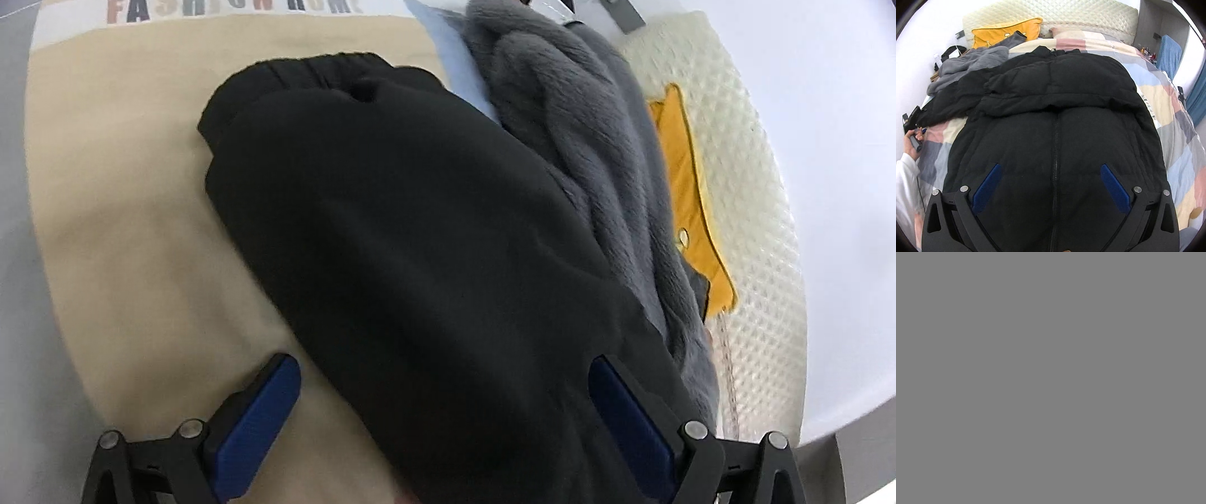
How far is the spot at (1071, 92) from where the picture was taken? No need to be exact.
24 cm.
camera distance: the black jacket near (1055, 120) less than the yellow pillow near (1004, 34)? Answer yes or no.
Yes.
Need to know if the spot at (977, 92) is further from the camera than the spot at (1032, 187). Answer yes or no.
Yes.
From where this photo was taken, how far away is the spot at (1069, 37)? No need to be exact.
63 cm.
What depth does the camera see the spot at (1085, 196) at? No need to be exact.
13 cm.
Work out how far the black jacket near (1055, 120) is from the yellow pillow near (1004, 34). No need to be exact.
94 cm.
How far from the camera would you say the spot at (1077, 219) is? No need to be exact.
12 cm.
